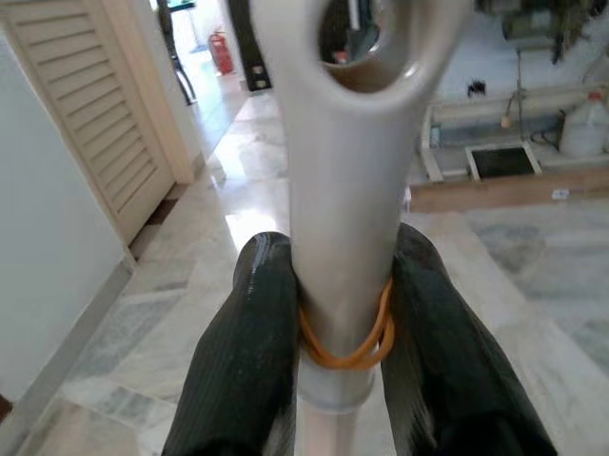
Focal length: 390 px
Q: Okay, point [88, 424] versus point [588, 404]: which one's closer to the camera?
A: point [588, 404]
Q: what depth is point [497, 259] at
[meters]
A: around 1.183 metres
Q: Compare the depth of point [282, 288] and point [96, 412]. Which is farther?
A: point [96, 412]
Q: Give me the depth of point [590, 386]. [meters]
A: around 0.846 metres
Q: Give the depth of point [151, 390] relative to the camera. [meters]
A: around 0.994 metres
